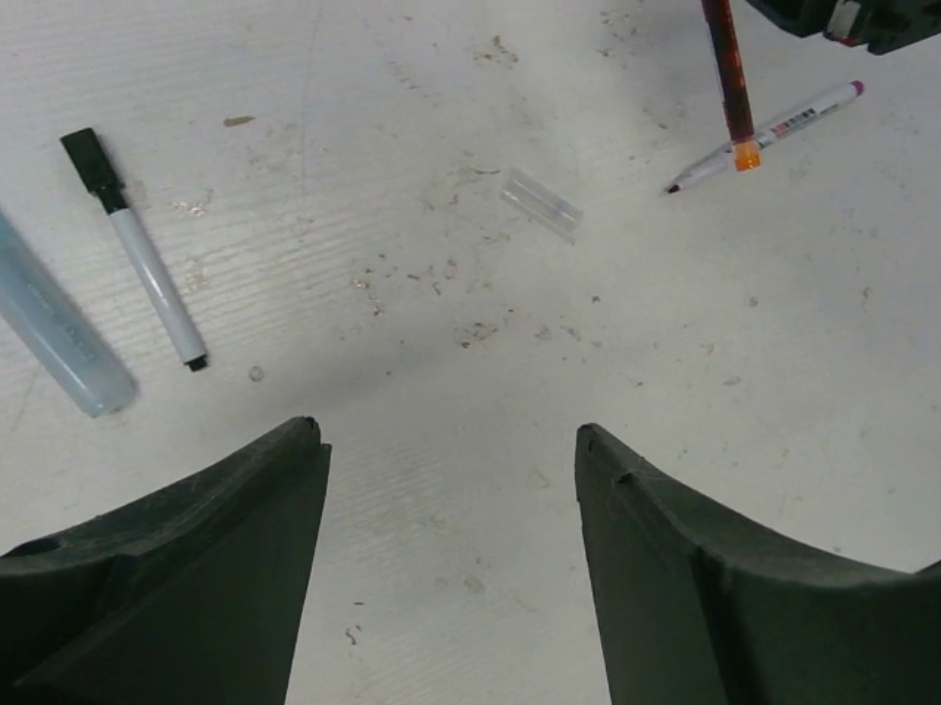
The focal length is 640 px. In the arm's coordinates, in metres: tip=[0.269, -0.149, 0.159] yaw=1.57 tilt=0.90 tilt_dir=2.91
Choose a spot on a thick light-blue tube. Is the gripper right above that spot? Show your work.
Thick light-blue tube: at (3, 279)
Spot straight below the gripper: (370, 390)
Gap right in the image ≈ -0.140 m
Gap up in the image ≈ 0.044 m
Image right, in the arm's axes = (cos(yaw), sin(yaw)) = (cos(1.57), sin(1.57)) = (0.001, 1.000)
Image up, in the arm's axes = (-sin(yaw), cos(yaw)) = (-1.000, 0.001)
Move = gap right × image right + gap up × image up = -0.140 × (0.001, 1.000) + 0.044 × (-1.000, 0.001) = (-0.044, -0.140) m
Goal = tip + move = (0.269, -0.149) + (-0.044, -0.140) = (0.225, -0.289) m
Distance to move = √((-0.044)² + (-0.140)²) = 0.147 m
Lined up (within 0.02 m)? 0.147 ≥ 0.02, so no
